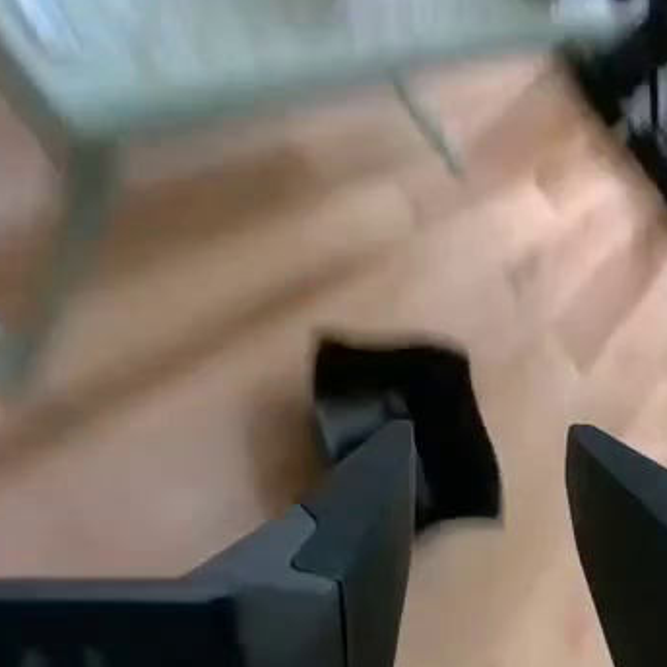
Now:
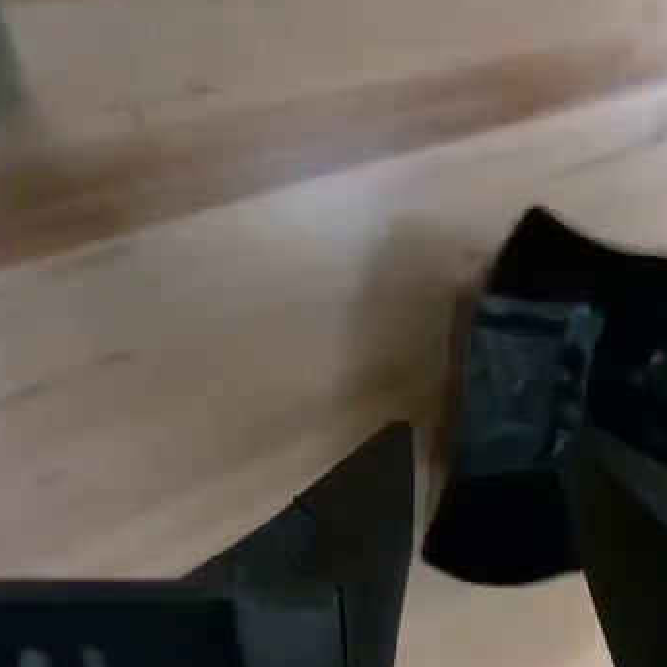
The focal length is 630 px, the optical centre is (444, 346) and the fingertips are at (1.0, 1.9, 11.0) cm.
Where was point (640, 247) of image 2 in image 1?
[398, 345]
